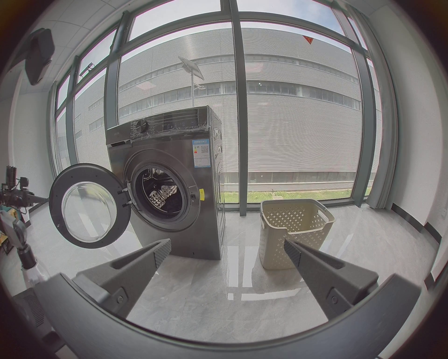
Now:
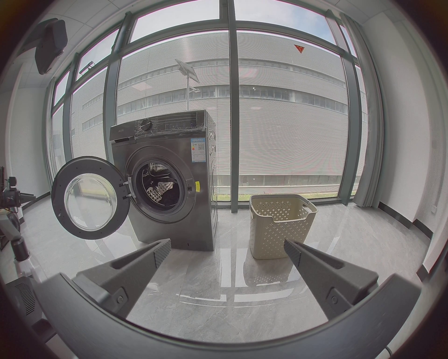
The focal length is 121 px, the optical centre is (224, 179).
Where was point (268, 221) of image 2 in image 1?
[281, 233]
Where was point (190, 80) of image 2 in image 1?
[195, 77]
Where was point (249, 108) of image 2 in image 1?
[256, 103]
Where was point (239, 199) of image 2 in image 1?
[248, 201]
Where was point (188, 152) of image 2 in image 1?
[190, 155]
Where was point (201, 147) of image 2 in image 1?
[205, 150]
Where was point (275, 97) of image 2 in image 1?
[282, 92]
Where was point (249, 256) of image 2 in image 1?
[258, 265]
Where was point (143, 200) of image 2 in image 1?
[144, 207]
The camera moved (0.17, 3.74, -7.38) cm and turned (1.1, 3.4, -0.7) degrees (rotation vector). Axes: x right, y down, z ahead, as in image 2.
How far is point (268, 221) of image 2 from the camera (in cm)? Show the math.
Same point in image 1: (281, 233)
Lens distortion: too large to triangulate
Depth by eye ≈ 56.2 cm
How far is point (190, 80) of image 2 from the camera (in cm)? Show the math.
Same point in image 1: (195, 77)
Lens distortion: too large to triangulate
Depth by eye ≈ 97.8 cm
